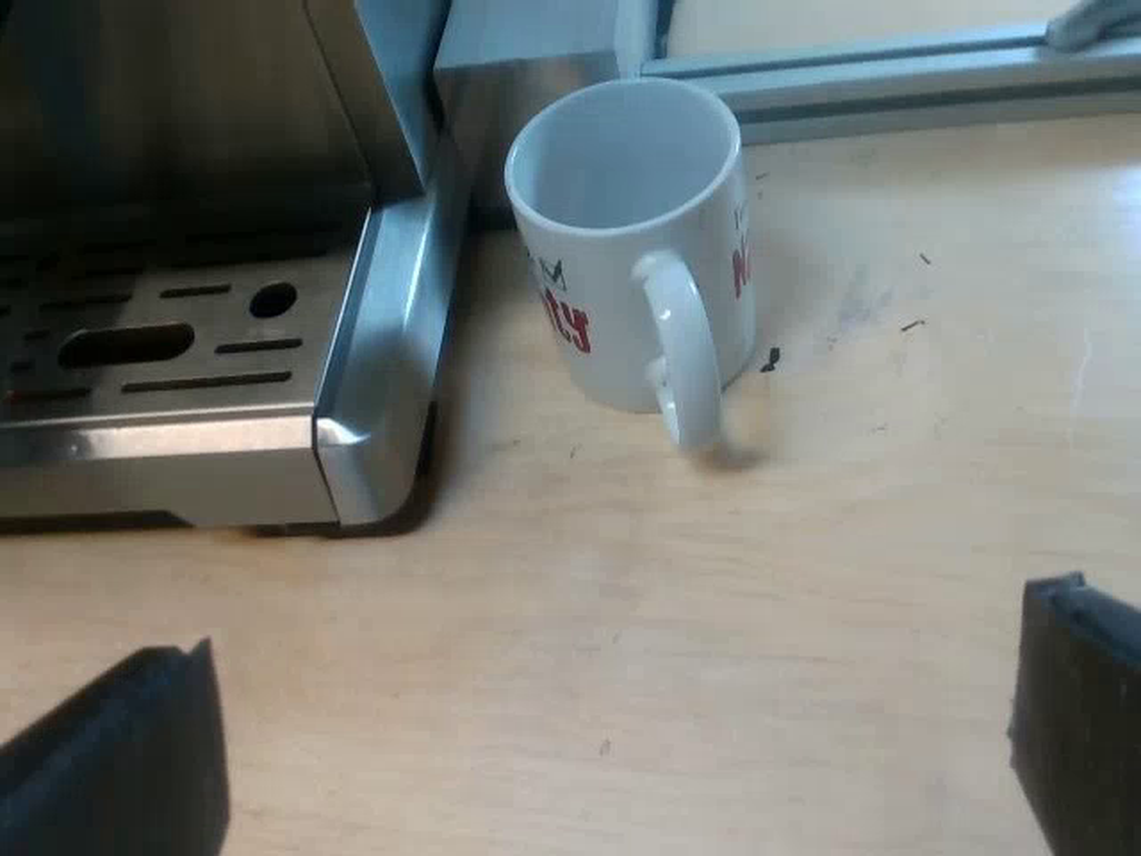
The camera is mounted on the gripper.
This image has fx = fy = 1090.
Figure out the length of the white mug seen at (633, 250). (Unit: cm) 12.2cm
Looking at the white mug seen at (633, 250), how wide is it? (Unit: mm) 77mm
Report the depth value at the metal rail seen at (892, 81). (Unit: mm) 483mm
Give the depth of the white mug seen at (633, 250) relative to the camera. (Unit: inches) 13.9in
